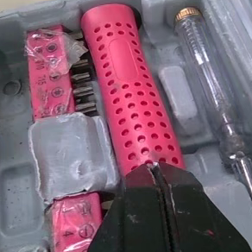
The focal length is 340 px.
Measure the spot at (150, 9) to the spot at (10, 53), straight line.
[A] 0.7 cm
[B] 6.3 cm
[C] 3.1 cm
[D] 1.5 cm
[B] 6.3 cm
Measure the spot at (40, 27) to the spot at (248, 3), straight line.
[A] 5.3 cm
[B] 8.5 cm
[B] 8.5 cm
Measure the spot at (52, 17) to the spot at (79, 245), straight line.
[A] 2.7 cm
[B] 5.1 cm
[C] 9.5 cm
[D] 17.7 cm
[C] 9.5 cm
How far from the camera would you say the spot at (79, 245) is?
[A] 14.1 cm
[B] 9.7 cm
[B] 9.7 cm
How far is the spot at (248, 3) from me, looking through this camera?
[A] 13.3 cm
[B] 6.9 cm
[A] 13.3 cm
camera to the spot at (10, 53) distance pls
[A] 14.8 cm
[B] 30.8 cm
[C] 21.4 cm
[A] 14.8 cm
